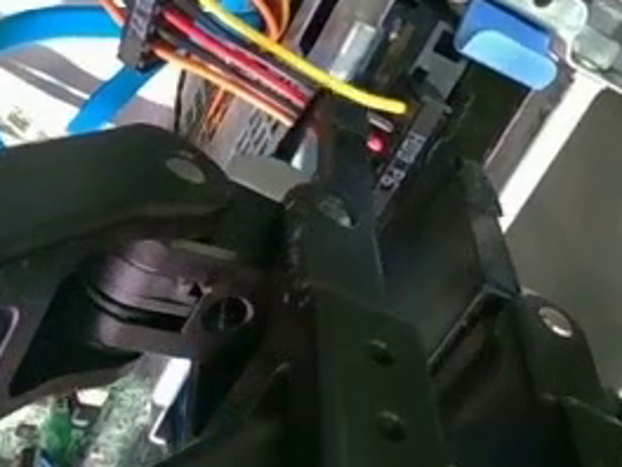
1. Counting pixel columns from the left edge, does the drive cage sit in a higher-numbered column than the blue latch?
yes
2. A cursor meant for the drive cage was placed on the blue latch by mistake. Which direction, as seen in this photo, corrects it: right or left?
right
